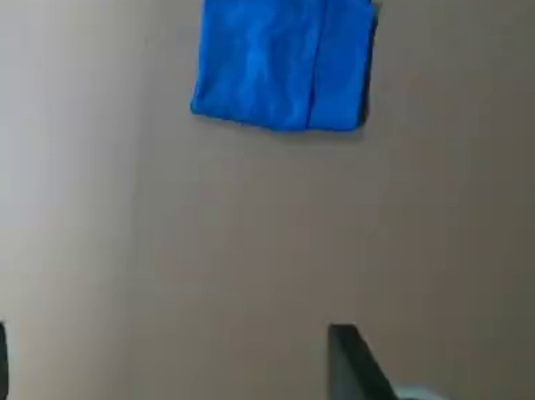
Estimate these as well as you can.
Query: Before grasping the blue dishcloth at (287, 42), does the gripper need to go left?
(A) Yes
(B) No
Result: (B)
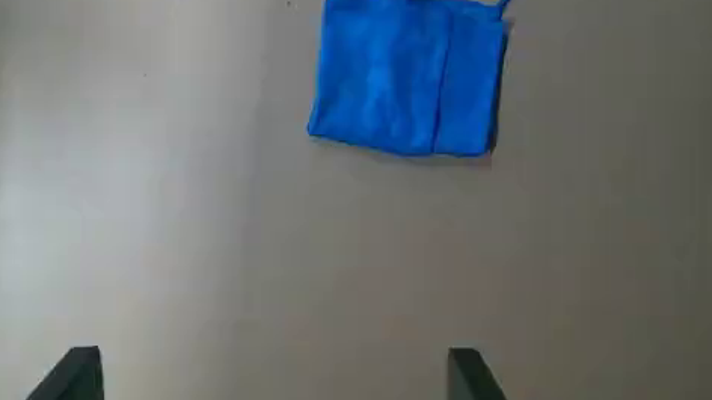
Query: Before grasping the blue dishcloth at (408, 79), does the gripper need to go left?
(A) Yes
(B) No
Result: (B)
